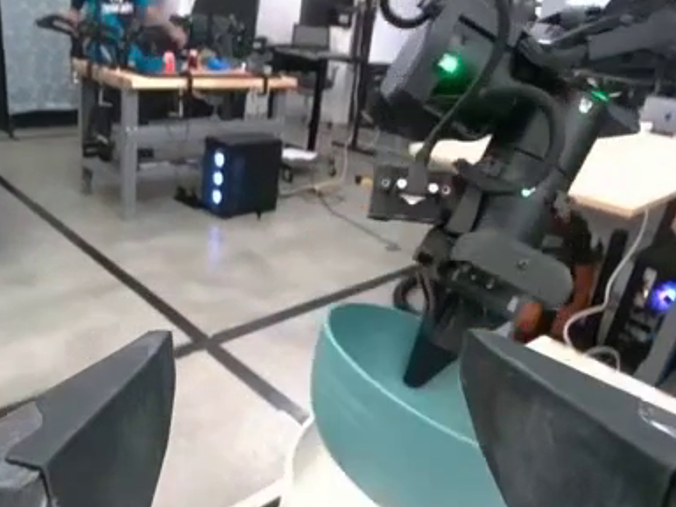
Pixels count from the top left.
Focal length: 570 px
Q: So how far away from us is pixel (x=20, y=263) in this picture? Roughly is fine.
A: 245 cm
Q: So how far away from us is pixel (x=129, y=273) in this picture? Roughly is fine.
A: 257 cm
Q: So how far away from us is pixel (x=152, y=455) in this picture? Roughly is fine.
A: 9 cm
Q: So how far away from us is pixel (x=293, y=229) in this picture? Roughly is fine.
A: 347 cm
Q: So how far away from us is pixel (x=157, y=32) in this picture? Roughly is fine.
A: 289 cm
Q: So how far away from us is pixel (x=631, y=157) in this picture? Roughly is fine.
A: 236 cm
